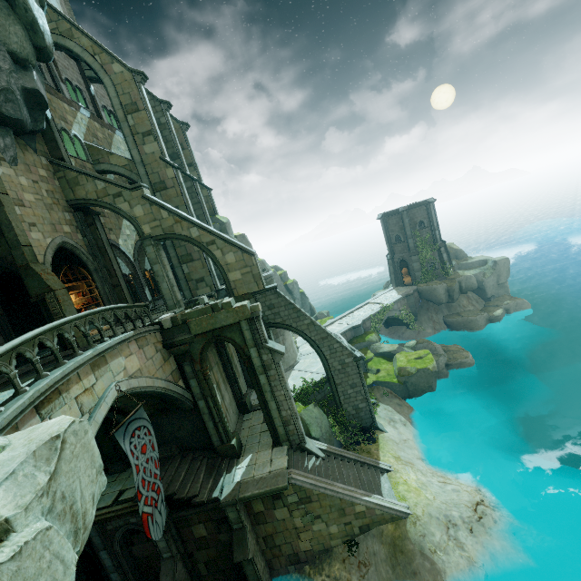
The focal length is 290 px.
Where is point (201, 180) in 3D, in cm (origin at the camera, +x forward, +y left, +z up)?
(2902, 893, 1102)

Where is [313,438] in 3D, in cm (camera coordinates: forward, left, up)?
(1722, -137, -880)

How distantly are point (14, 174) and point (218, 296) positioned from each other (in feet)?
41.9

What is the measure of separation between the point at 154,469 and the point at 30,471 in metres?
7.58

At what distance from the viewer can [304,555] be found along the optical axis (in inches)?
541

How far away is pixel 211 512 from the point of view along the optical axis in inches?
514

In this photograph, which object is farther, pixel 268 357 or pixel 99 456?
pixel 268 357

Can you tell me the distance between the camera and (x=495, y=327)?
31969mm

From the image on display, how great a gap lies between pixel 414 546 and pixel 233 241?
17206 mm

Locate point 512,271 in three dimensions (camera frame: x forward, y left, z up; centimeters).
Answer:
(7319, -5592, 469)

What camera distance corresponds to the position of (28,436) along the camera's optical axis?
5406 millimetres

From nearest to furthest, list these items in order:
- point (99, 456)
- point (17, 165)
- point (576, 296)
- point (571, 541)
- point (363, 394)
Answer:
point (99, 456), point (571, 541), point (17, 165), point (363, 394), point (576, 296)

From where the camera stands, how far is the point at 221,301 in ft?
46.6

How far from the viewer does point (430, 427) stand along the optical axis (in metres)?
20.8

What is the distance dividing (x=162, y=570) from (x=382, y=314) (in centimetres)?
2616

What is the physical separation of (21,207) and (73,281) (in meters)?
7.57

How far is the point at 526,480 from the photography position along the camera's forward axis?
15164mm

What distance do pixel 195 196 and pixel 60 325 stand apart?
18.5 meters

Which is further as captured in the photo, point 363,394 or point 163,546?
point 363,394

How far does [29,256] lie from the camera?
13555 mm

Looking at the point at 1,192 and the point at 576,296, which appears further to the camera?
the point at 576,296

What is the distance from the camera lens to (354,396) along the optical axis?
62.4 feet

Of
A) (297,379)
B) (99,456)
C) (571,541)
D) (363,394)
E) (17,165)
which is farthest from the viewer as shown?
(297,379)
